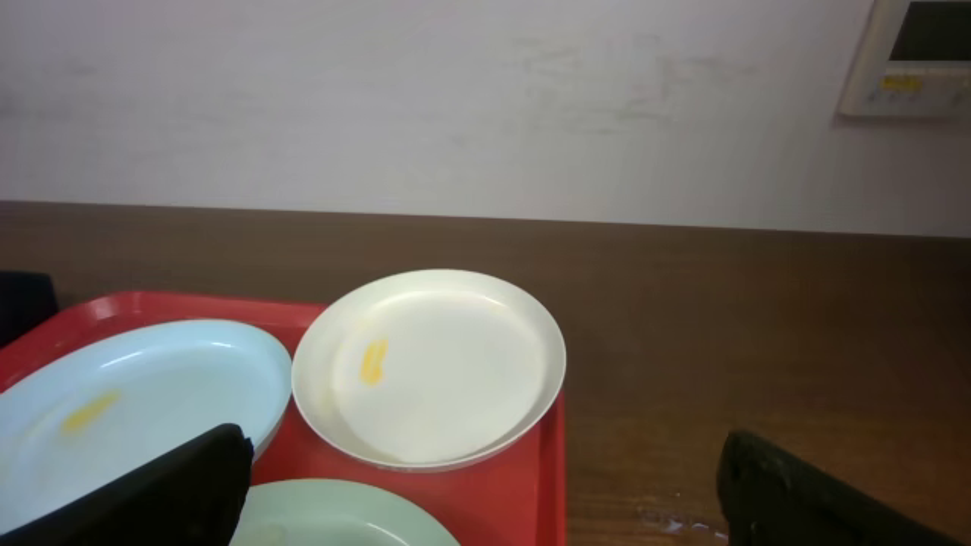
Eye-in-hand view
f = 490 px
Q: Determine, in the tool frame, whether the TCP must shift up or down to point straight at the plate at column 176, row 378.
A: down
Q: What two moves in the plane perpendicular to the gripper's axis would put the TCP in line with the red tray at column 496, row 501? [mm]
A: right: 8 millimeters / down: 167 millimeters
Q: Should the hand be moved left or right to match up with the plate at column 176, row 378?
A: left
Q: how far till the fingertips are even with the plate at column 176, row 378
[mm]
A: 221 millimeters
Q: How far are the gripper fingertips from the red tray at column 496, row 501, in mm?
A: 212 millimeters
